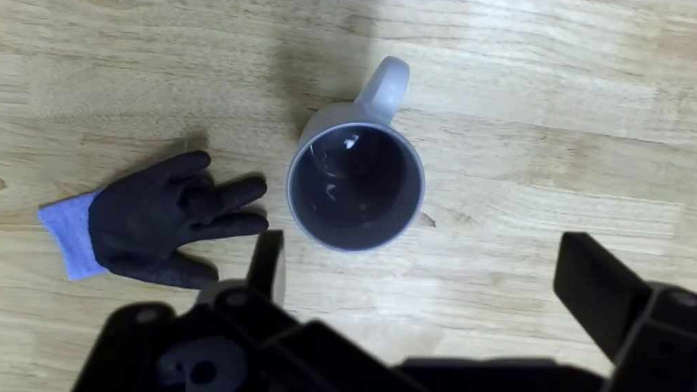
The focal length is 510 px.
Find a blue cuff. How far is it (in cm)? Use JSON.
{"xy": [75, 235], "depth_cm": 44.3}
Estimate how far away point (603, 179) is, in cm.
44.7
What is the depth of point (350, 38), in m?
0.40
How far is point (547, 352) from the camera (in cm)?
50.4
